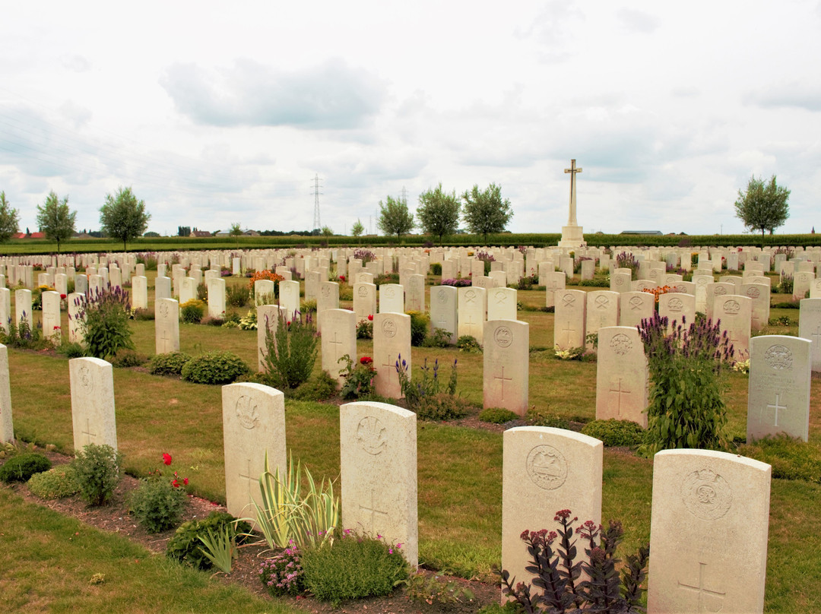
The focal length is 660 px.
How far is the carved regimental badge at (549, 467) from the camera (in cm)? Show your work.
Opposite edges: (546, 444), (546, 490)
Real span ≈ 27.7 cm
Span in pixels = 490 - 444 = 46 px
Depth = focal length * real span / span in pixels = 660 * 27.7 / 46 = 397.4 cm
